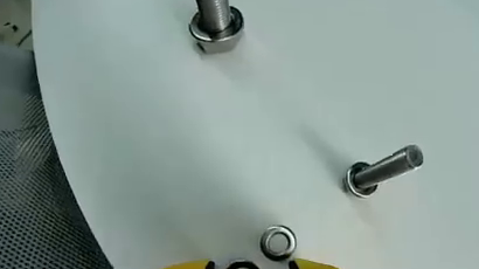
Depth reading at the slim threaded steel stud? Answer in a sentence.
That's 92mm.
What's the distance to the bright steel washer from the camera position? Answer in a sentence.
It's roughly 125mm from the lens.
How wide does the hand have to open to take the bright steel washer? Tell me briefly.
Close to 20mm.
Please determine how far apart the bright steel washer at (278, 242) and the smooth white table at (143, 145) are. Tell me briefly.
Looks like 98mm.
